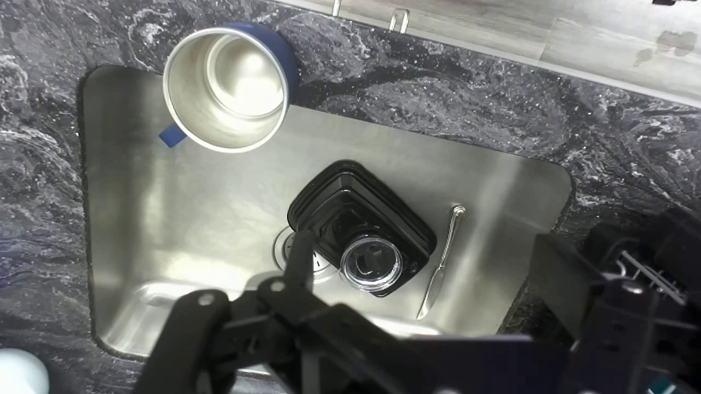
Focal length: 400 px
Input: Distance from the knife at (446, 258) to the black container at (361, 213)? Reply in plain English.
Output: Around 17.2 cm, point to point.
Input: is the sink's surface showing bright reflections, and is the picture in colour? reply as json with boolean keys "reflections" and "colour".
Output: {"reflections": true, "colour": true}
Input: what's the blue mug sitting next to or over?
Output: it's at the edge of the sink, partly over the basin from this view.
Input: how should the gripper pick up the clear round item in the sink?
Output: grip it gently by its sides, since it looks like glass and could break or slip.
